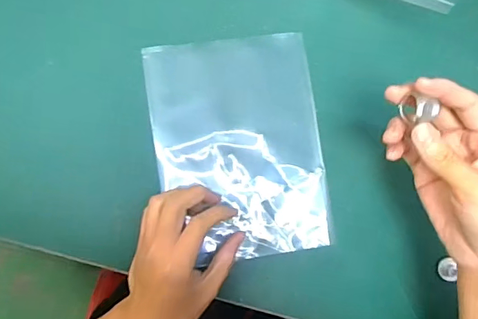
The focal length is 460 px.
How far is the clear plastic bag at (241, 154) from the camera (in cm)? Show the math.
Opposite edges: (217, 41), (253, 259)
Real span ≈ 20.0 cm
Span in pixels = √((253 − 217)² + (259 − 41)²) = 221 px
Depth = focal length × real span ÷ span in pixels = 460 × 20.0 ÷ 221 = 41.6 cm
